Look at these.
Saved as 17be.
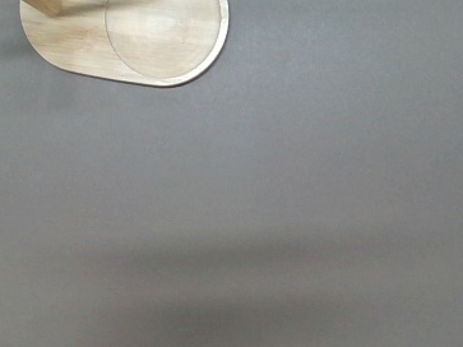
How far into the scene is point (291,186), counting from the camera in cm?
approximately 53.8 cm
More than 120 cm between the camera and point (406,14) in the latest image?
nope
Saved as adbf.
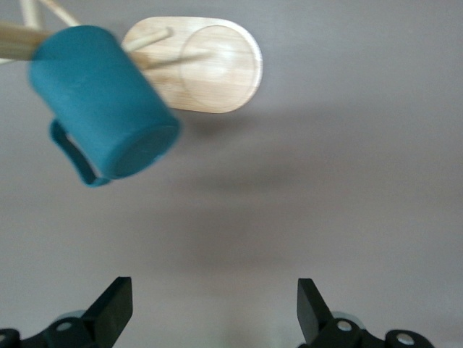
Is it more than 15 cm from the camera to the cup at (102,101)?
yep
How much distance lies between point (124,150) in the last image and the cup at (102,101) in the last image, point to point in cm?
approximately 3.7 cm
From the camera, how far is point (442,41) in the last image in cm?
approximately 40.9 cm
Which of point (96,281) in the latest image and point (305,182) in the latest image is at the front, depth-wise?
point (305,182) in the latest image
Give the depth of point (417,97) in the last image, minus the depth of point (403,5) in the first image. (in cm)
-8.5 cm
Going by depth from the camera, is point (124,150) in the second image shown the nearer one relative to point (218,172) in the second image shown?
yep
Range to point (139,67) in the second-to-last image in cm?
approximately 52.1 cm
